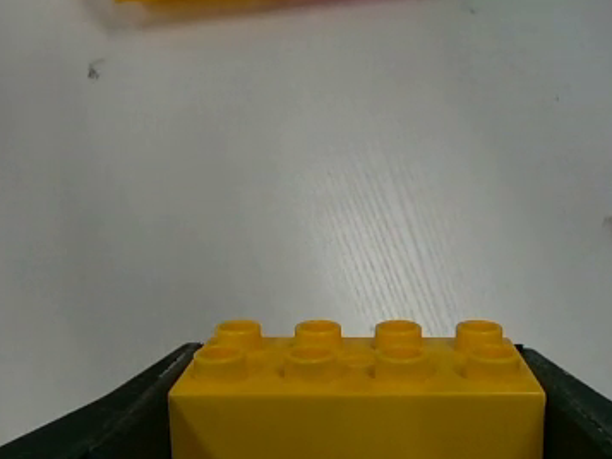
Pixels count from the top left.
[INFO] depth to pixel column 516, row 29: 49.8 centimeters
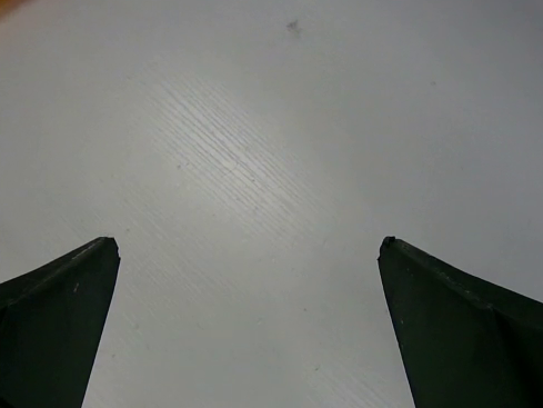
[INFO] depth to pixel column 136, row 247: 34.8 centimeters
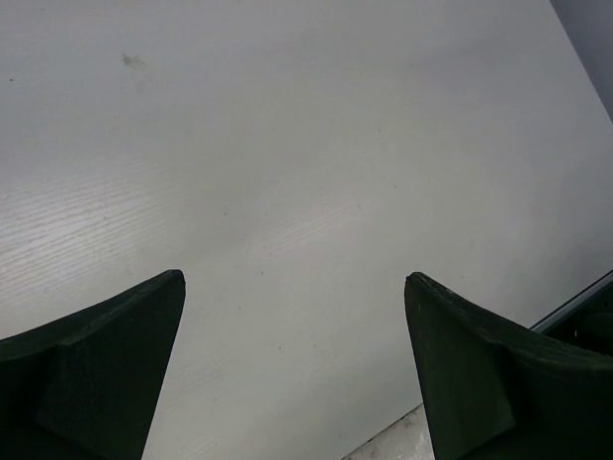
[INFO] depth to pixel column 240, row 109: 40.3 centimeters
